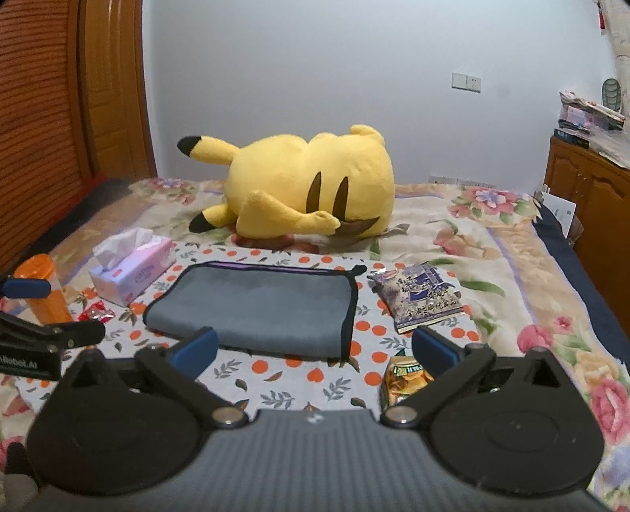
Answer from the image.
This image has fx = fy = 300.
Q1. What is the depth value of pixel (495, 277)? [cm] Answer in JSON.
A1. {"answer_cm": 49.9}

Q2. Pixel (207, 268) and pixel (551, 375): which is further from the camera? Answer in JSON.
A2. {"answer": "pixel (207, 268)"}

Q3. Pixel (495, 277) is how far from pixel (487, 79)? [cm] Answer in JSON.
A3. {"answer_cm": 133.6}

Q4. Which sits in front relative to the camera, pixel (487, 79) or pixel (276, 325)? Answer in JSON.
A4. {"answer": "pixel (276, 325)"}

